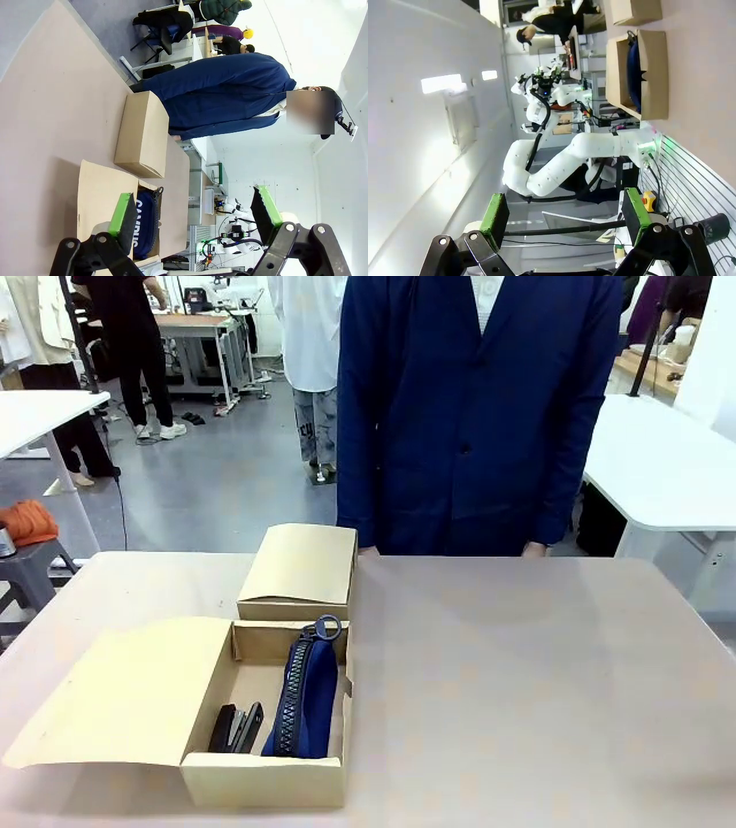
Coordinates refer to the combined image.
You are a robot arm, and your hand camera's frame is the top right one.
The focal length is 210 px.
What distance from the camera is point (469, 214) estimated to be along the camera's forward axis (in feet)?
9.34

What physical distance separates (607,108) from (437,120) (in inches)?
89.00

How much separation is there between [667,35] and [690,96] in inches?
6.89

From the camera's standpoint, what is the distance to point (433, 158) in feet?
7.08

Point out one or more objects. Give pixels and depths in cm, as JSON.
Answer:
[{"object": "box", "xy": [652, 74], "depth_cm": 47.7}, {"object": "navy case", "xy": [633, 66], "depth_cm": 51.5}]

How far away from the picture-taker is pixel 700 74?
1.122 ft

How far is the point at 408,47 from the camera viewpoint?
170.1 cm

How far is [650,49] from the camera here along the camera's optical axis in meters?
0.45

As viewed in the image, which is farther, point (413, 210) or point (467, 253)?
point (413, 210)

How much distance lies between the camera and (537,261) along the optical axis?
3.89 meters

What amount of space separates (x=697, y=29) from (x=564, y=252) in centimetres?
446.8

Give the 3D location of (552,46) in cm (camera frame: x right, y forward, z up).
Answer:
(-0.1, 556.9, 274.1)

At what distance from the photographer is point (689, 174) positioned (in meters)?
0.62

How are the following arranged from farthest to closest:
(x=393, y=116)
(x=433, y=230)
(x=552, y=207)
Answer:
1. (x=552, y=207)
2. (x=433, y=230)
3. (x=393, y=116)

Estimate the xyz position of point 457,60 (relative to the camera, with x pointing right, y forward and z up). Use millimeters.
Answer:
(-1459, 2834, 1256)

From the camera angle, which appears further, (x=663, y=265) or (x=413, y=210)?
(x=413, y=210)

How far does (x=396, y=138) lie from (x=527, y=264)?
3.55 metres

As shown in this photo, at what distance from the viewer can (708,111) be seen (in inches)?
13.22
